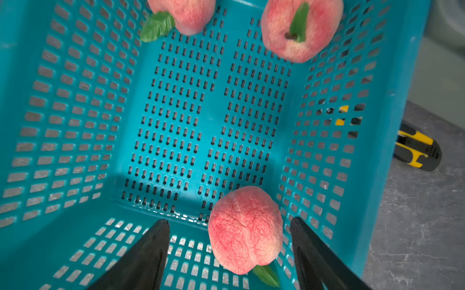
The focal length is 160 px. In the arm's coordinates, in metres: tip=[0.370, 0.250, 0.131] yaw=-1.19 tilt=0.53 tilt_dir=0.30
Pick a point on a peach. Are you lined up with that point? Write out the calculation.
Peach: at (245, 231)
Going straight down, the gripper lands at: (226, 199)
Gap right in the image ≈ 0.016 m
Gap up in the image ≈ -0.022 m
Image right, in the arm's axes = (cos(yaw), sin(yaw)) = (cos(-1.19), sin(-1.19)) = (0.372, -0.928)
Image up, in the arm's axes = (-sin(yaw), cos(yaw)) = (0.928, 0.372)
Move = gap right × image right + gap up × image up = 0.016 × (0.372, -0.928) + (-0.022) × (0.928, 0.372) = (-0.014, -0.023) m
New position = tip + move = (0.370, 0.250) + (-0.014, -0.023) = (0.356, 0.227) m
Distance to move = √((-0.014)² + (-0.023)²) = 0.027 m
Lined up (within 0.02 m)? 0.027 ≥ 0.02, so no
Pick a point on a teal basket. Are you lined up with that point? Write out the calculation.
Teal basket: at (75, 126)
Going straight down, the gripper lands at: (226, 199)
Gap right in the image ≈ -0.139 m
Gap up in the image ≈ 0.064 m
Image right, in the arm's axes = (cos(yaw), sin(yaw)) = (cos(-1.19), sin(-1.19)) = (0.372, -0.928)
Image up, in the arm's axes = (-sin(yaw), cos(yaw)) = (0.928, 0.372)
Move = gap right × image right + gap up × image up = -0.139 × (0.372, -0.928) + 0.064 × (0.928, 0.372) = (0.008, 0.153) m
New position = tip + move = (0.370, 0.250) + (0.008, 0.153) = (0.378, 0.403) m
Distance to move = √(0.008² + 0.153²) = 0.153 m
Lined up (within 0.02 m)? 0.153 ≥ 0.02, so no
